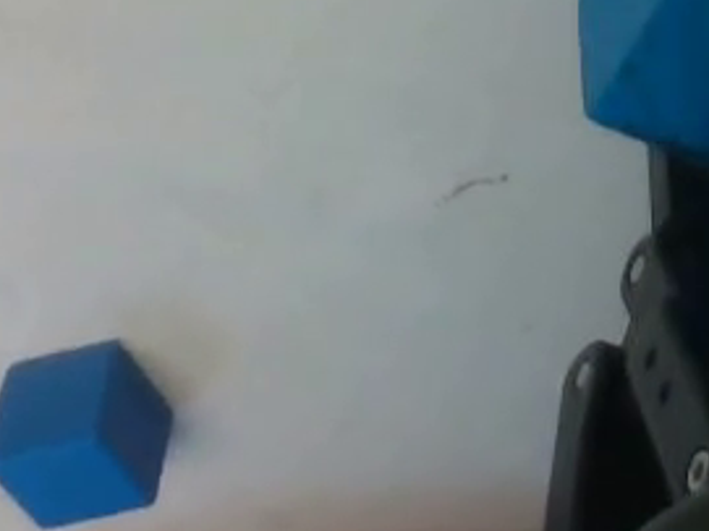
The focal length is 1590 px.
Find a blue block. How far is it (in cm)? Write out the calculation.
Location: (82, 425)
Edges: (57, 355), (95, 515)
Size in the image = √((95 − 57)² + (515 − 355)²) = 164 px
Physical size ≈ 3.7 cm
Distance from the camera = focal length × physical size / size in the image = 1590 × 3.7 / 164 = 35.9 cm
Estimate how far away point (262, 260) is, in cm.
34.9
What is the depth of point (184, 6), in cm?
30.3
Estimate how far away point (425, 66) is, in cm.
31.3
